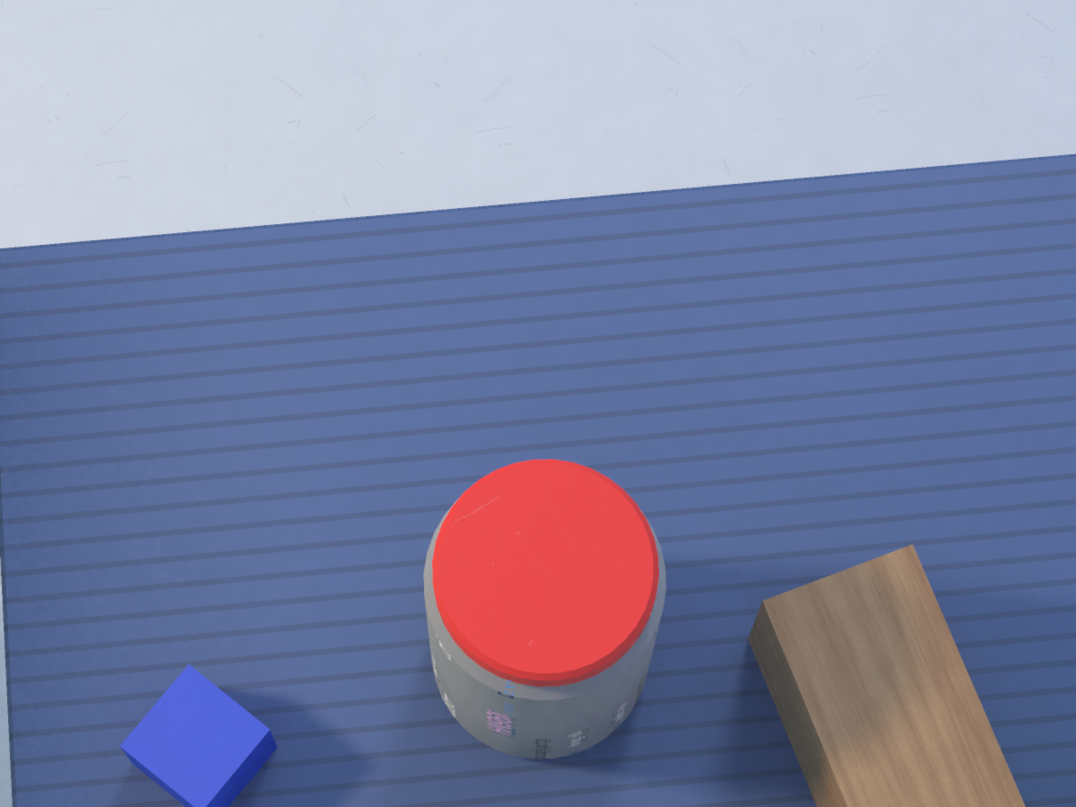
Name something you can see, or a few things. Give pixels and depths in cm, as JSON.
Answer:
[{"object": "jar", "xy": [542, 607], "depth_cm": 98.9}]

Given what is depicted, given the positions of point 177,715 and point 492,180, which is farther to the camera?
point 492,180

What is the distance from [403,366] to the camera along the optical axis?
116.4 cm

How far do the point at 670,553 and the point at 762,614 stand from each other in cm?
7.2

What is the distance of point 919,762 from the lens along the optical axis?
3.464 ft

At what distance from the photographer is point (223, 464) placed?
115.3cm

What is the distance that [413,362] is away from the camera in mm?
1165

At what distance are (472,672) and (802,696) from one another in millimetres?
132

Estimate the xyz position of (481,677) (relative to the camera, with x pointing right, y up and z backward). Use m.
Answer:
(-0.019, -0.092, -1.001)

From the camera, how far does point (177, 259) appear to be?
1176 mm

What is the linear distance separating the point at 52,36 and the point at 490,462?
2.724ft

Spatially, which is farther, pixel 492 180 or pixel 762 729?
pixel 492 180

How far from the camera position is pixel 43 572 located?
1.140 metres

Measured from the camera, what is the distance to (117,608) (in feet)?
3.727

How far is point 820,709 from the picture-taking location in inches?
41.76

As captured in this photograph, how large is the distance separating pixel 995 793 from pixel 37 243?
0.957 metres

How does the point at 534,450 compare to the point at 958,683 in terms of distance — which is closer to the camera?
the point at 958,683

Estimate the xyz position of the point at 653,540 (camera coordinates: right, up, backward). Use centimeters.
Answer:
(3.9, -4.6, -99.7)
